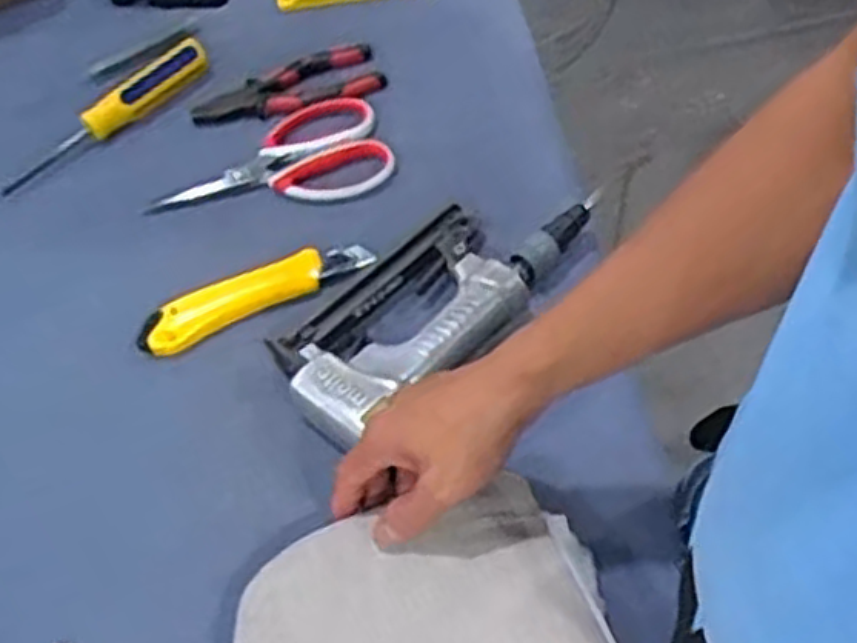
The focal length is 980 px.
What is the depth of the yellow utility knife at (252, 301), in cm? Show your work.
Edge pixels: (138, 346), (362, 246)
True size across the view ≈ 17.7 cm
Size in pixels = √((362 − 138)² + (346 − 246)²) = 245 px
Depth = focal length × true size / size in pixels = 980 × 17.7 / 245 = 70.8 cm
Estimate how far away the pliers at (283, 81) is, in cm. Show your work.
Edge pixels: (194, 122), (373, 56)
True size across the view ≈ 15.7 cm
Size in pixels = √((373 − 194)² + (122 − 56)²) = 191 px
Depth = focal length × true size / size in pixels = 980 × 15.7 / 191 = 80.6 cm
